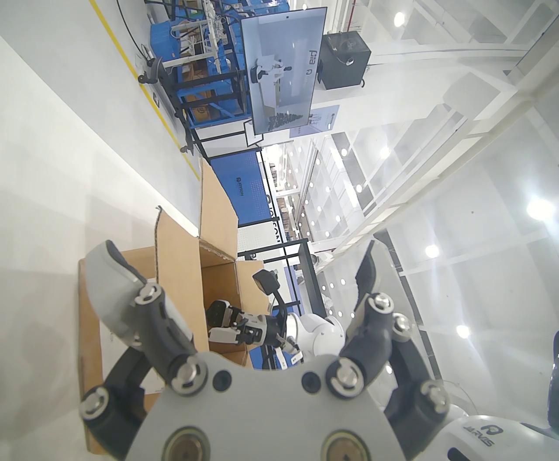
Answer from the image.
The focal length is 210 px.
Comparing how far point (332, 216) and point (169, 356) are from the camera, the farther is point (332, 216).
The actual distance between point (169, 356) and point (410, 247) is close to 6.2 m.
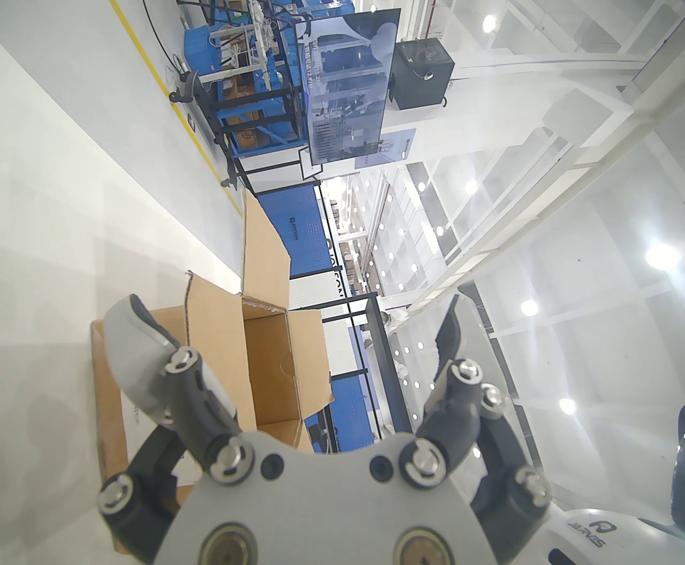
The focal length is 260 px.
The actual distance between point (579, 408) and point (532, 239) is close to 2.9 m.
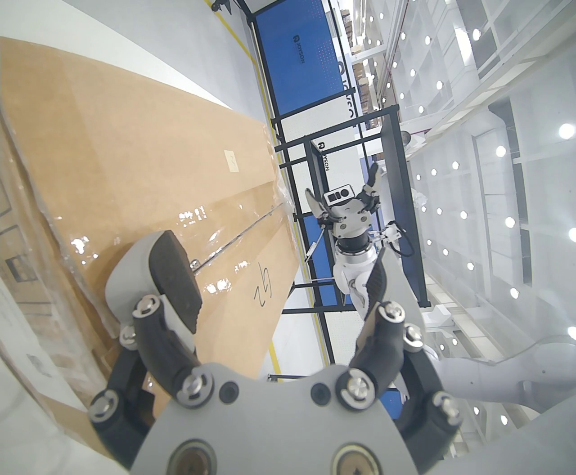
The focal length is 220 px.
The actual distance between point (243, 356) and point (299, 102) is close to 3.3 m.
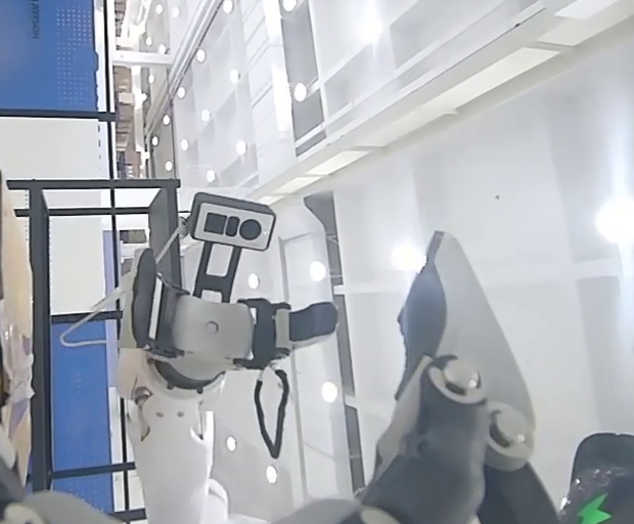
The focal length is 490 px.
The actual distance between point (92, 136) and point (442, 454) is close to 3.5 m.
